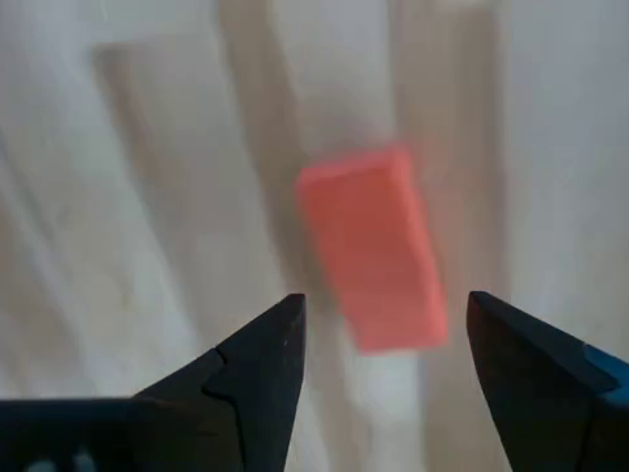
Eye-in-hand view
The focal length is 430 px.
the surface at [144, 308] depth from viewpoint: 7 in.
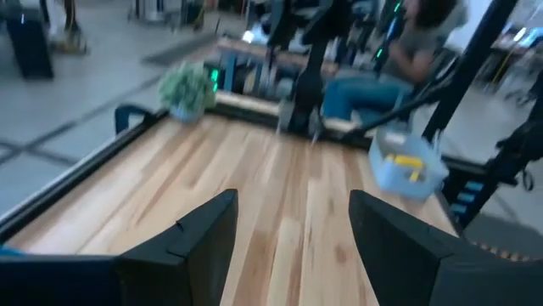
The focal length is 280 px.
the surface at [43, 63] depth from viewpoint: 96 in.
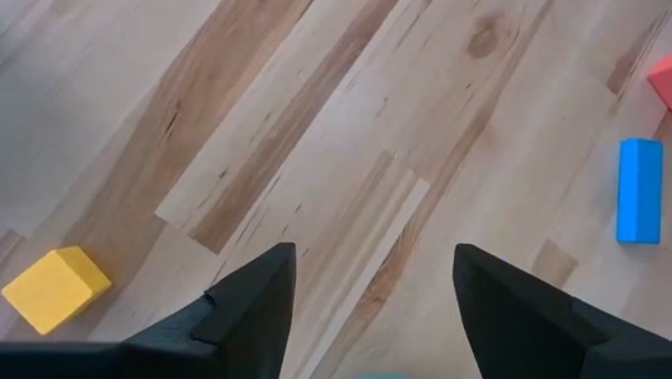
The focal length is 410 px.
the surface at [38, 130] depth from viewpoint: 9 in.
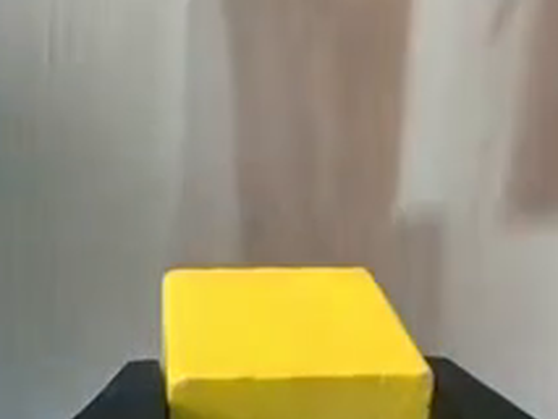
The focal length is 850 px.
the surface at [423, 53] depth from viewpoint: 7 in.
